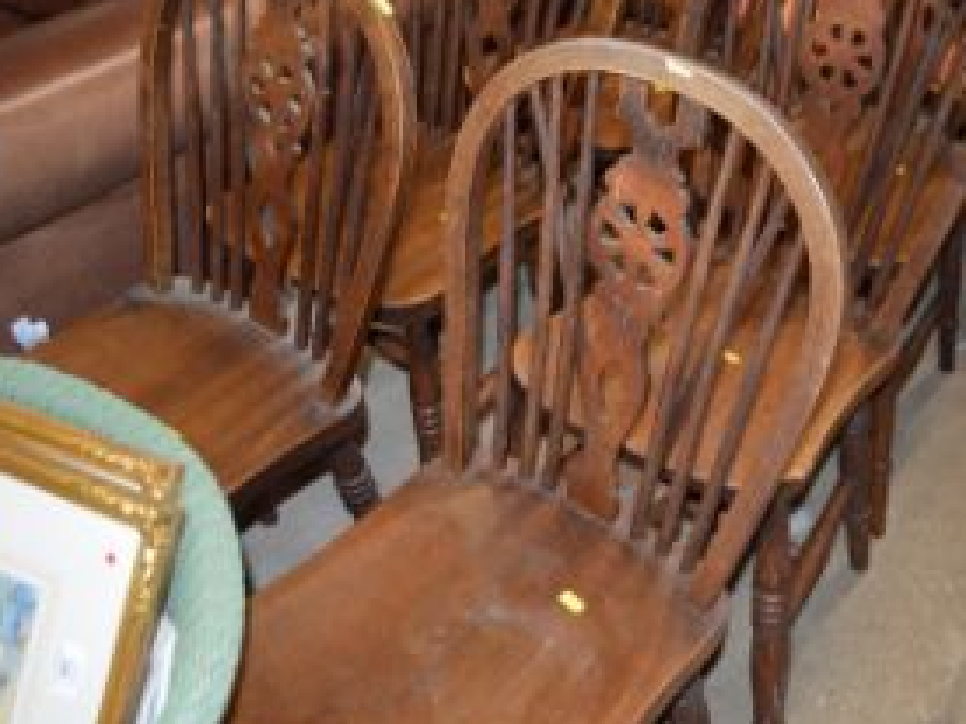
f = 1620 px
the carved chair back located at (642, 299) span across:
0.37 meters
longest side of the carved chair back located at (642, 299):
0.53 meters
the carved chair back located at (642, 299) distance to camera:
1.45 meters
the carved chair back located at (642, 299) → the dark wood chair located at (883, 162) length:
0.41 meters
